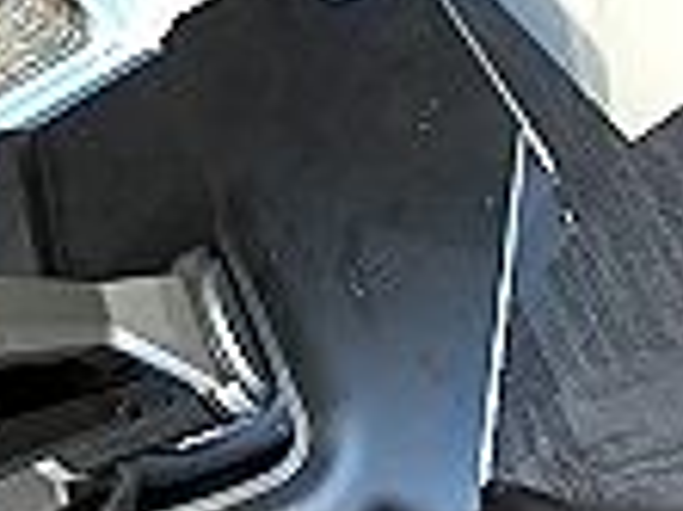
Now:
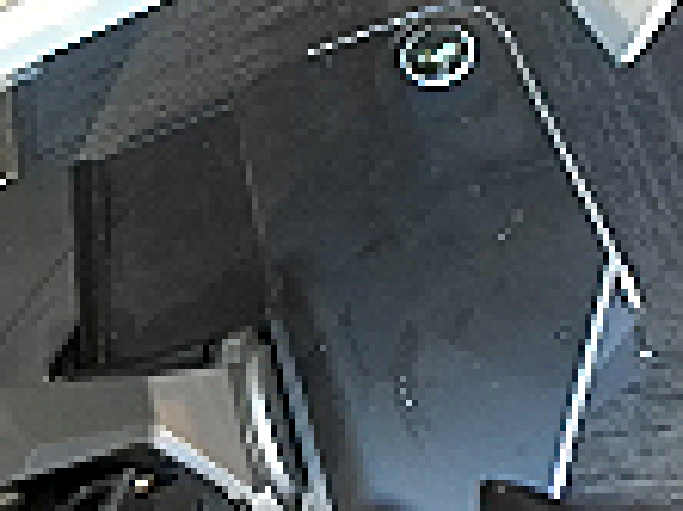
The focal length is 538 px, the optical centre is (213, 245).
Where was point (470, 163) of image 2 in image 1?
[386, 62]
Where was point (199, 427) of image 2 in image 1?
[158, 328]
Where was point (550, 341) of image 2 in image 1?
[478, 212]
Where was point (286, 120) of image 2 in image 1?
[211, 51]
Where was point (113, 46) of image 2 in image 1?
hidden
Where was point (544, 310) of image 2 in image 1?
[469, 185]
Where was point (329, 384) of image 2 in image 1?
[283, 290]
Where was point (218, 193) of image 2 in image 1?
[159, 136]
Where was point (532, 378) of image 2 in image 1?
[465, 248]
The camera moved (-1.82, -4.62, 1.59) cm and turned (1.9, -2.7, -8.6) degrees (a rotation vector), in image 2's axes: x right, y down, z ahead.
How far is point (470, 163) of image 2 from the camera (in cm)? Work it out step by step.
Same point in image 1: (386, 62)
Lens distortion: small
With the camera's turn undone = (386, 62) rotated by (-1.9, 2.7, 8.6) degrees = (437, 109)
Disparity in y = 109 - 163 = -54 px
Pixels from centre = 109 - 245 = -136 px
Depth = (focal length × move down - pixels from centre × move ahead) / disparity = (538 × (-4.62) - (-136) × 1.59) / (-54) = (-2485.56 - (-216.24)) / (-54) = -2269.32 / (-54) = 42.0 cm
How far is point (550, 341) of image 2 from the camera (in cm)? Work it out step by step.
Same point in image 1: (478, 212)
Lens distortion: small
With the camera's turn undone = (478, 212) rotated by (-1.9, 2.7, 8.6) degrees = (511, 272)
Disparity in y = 272 - 341 = -69 px
Pixels from centre = 272 - 245 = 27 px
Depth = (focal length × move down - pixels from centre × move ahead) / disparity = (538 × (-4.62) - 27 × 1.59) / (-69) = (-2485.56 - 42.93) / (-69) = -2528.49 / (-69) = 36.6 cm
